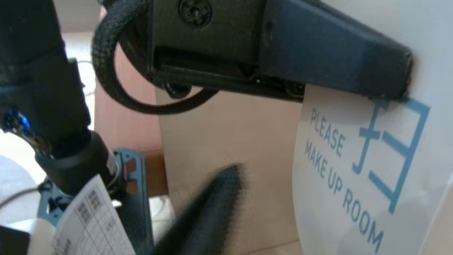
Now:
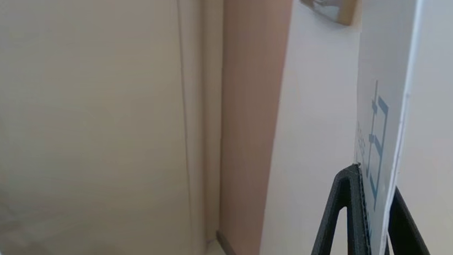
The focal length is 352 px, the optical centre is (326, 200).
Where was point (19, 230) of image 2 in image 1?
[188, 191]
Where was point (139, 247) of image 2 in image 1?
[272, 217]
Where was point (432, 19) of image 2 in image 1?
out of view
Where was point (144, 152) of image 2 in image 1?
[291, 132]
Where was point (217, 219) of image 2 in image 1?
hidden
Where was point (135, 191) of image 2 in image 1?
[278, 167]
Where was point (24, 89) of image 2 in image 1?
hidden
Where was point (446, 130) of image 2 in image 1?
out of view
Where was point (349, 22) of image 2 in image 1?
out of view
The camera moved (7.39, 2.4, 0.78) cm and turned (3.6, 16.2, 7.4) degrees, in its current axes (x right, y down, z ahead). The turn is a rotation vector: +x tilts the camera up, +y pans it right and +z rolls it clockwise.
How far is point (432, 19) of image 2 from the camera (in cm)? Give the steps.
Match in image 1: out of view, so can't triangulate
Depth ≈ 29.8 cm
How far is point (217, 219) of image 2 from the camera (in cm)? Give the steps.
Match in image 1: hidden, so can't triangulate
Depth ≈ 110.4 cm
